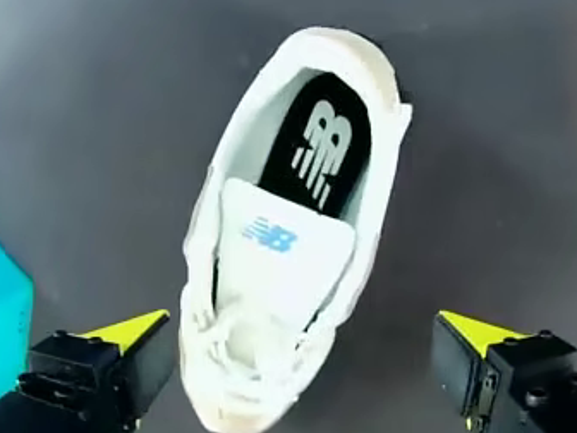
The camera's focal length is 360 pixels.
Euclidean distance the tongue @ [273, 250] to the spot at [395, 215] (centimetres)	11
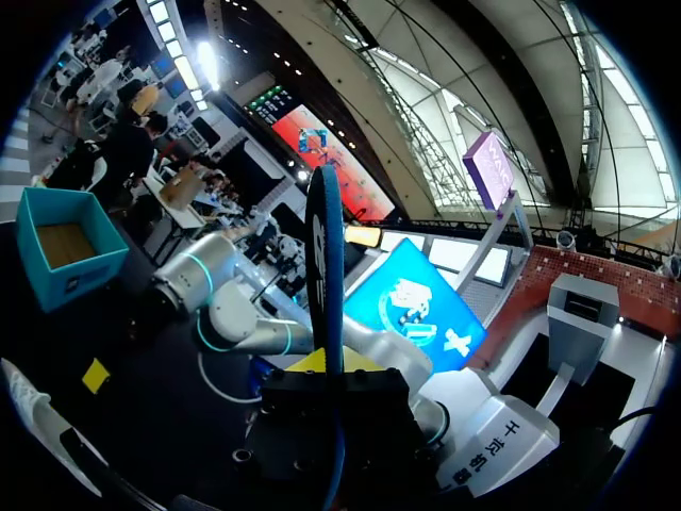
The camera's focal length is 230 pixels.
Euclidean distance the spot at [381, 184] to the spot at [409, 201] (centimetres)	101
